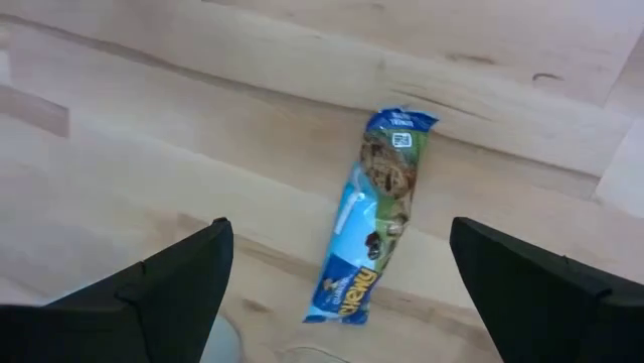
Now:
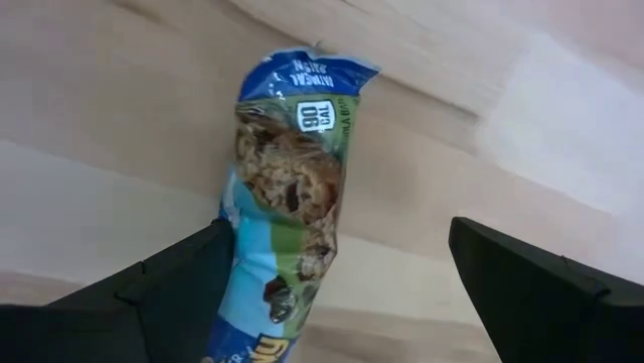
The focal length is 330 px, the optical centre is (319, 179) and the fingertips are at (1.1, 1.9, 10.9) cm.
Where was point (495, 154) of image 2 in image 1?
[617, 204]
